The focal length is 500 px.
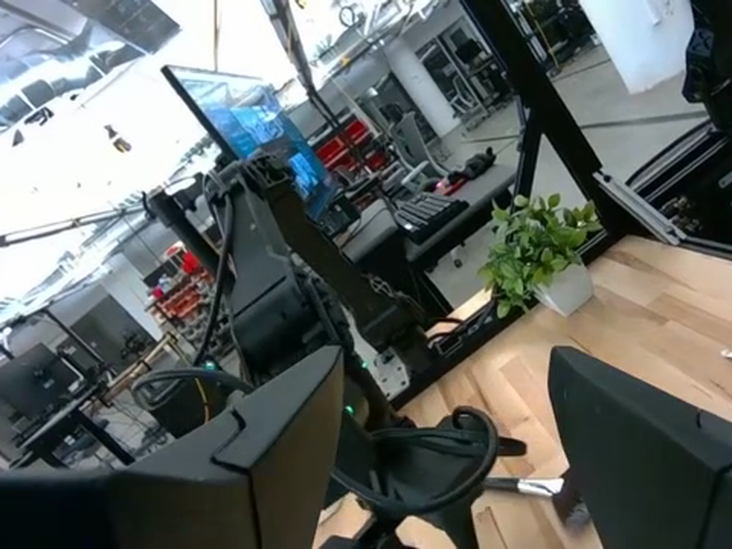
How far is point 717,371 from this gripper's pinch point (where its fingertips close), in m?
0.421

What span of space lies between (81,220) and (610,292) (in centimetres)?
512.6

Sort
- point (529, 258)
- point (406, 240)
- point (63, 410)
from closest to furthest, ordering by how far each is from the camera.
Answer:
point (529, 258), point (406, 240), point (63, 410)

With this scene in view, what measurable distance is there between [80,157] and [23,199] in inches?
22.55

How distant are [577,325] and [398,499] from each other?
1.269ft

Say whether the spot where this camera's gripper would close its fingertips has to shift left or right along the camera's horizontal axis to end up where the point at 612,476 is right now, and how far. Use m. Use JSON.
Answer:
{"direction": "right", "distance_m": 0.022}

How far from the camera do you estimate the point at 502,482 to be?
466 mm

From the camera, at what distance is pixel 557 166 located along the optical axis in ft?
2.309

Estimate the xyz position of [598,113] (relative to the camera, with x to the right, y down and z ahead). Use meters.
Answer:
(1.942, -1.342, 3.973)

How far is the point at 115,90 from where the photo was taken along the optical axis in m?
4.384

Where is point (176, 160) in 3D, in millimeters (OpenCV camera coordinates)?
(-1712, -1031, 4629)

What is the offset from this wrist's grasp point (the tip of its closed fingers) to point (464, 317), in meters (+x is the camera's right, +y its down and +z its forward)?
(0.151, 0.054, 0.725)

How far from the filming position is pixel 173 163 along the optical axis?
4.635m

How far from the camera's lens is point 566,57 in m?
5.049

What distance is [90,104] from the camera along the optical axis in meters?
4.367

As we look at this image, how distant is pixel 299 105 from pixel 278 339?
460.4cm

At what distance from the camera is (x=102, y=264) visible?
4889 millimetres

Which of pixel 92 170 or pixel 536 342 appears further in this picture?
pixel 92 170

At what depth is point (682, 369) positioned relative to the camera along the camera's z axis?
43.4 cm

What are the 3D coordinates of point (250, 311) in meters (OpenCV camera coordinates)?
(-0.083, 0.027, 0.367)

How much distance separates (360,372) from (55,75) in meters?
4.516

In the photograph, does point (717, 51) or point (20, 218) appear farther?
point (20, 218)

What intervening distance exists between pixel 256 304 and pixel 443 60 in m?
4.986

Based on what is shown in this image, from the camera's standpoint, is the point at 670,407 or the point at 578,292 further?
the point at 578,292

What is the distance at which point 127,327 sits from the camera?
4978 millimetres

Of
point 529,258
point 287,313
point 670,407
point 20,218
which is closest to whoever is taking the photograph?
point 670,407

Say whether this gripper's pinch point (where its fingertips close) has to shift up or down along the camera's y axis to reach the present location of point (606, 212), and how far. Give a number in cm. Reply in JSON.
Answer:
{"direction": "up", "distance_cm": 11.0}
